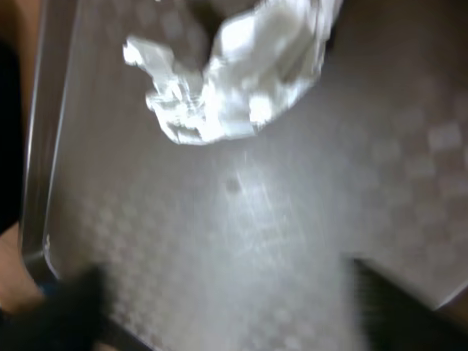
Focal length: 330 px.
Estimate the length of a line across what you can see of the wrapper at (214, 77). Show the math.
Actual size ≈ 8.4 cm
Endpoints: (146, 100), (325, 42)
Size in the image = √((325 - 146)² + (100 - 42)²) = 188 px
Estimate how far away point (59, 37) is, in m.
0.208
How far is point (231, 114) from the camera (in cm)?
13.0
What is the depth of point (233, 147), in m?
0.194
